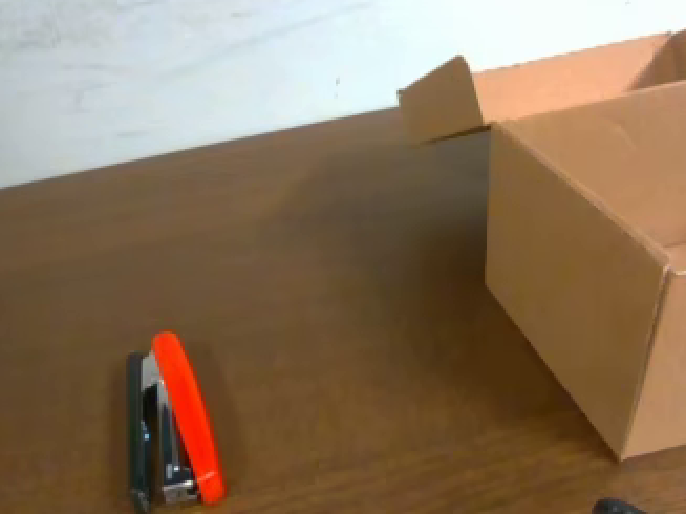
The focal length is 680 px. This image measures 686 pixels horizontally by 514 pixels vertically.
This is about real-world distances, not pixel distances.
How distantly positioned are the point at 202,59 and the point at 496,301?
33.6 centimetres

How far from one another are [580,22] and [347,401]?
1.518 feet

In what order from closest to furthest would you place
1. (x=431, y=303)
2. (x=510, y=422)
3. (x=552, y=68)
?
1. (x=510, y=422)
2. (x=431, y=303)
3. (x=552, y=68)

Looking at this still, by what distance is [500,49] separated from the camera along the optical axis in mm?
638

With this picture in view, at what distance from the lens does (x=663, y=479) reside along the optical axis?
288 millimetres

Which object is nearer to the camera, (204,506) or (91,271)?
(204,506)

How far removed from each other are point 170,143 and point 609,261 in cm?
43.5

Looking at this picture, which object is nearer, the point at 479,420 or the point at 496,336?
the point at 479,420

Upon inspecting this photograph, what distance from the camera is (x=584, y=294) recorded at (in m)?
0.297

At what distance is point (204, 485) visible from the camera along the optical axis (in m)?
0.281

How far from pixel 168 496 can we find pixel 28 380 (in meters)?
0.138

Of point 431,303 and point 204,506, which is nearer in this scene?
point 204,506

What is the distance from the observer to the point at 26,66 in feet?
1.781

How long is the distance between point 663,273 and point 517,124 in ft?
0.433

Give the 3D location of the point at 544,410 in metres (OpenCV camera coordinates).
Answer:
(0.091, 0.071, 0.323)

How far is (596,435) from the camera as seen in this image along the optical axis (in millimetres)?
308

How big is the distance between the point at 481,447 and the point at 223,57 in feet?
1.339

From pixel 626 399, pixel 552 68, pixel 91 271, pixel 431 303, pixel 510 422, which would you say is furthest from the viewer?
pixel 552 68

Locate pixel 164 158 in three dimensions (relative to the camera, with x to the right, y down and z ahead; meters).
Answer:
(-0.161, -0.088, 0.600)

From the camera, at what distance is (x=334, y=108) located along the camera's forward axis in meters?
0.629

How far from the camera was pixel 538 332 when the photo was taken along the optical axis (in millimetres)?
348

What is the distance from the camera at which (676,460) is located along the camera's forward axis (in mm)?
295

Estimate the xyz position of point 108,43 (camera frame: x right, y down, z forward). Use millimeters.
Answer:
(-195, -177, 552)
